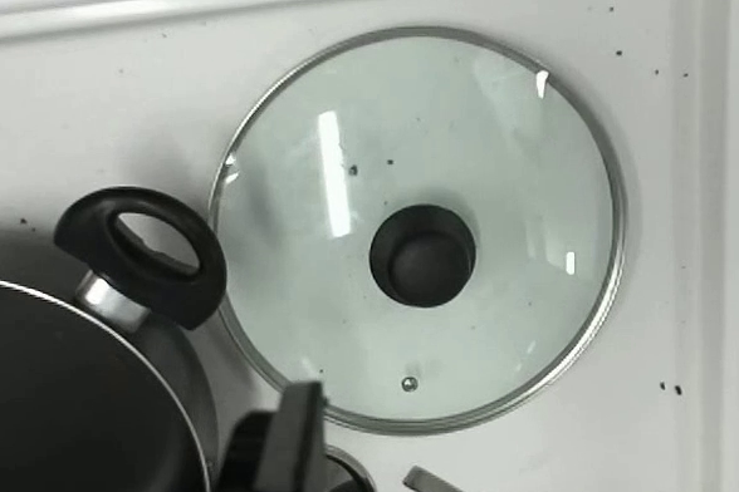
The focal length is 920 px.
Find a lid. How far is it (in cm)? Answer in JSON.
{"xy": [416, 192], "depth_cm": 53.9}
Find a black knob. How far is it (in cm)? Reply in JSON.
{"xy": [422, 249], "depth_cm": 52.4}
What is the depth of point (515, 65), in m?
0.518
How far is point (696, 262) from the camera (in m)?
0.566
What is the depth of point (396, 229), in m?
0.533
